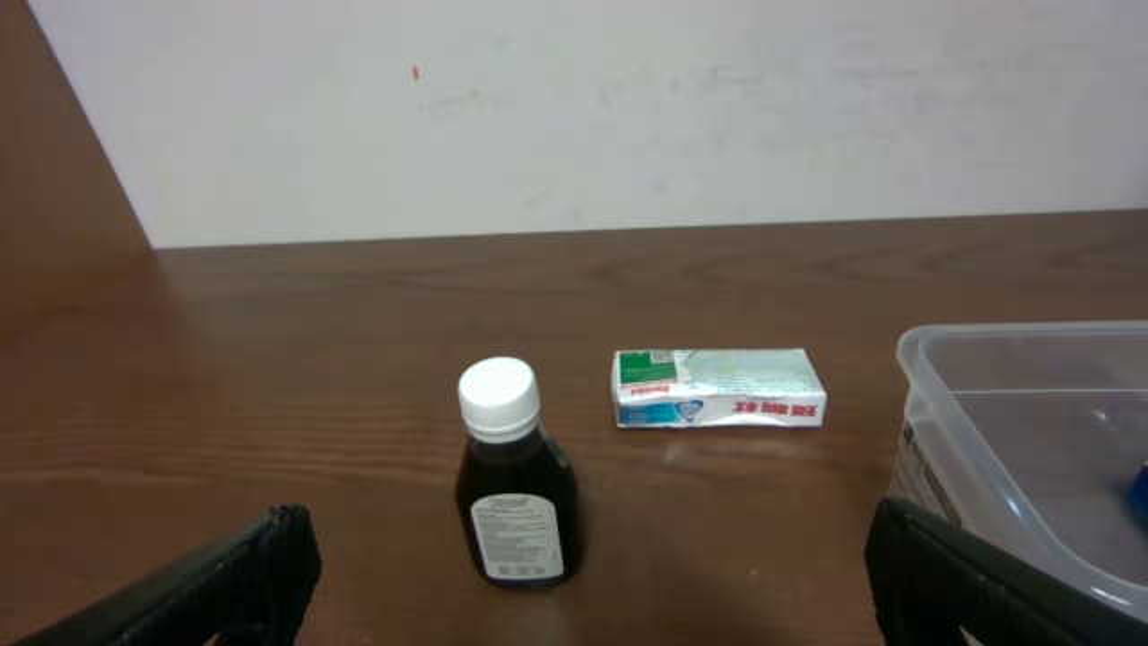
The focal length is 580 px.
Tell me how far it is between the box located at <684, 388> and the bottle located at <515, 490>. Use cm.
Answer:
13.6 centimeters
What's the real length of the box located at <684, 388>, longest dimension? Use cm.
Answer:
11.9 centimeters
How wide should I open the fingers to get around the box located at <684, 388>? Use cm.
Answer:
4.6 centimeters
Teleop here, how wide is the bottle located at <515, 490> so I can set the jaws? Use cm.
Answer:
4.7 centimeters
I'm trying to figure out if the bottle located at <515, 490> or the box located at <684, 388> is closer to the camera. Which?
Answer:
the bottle
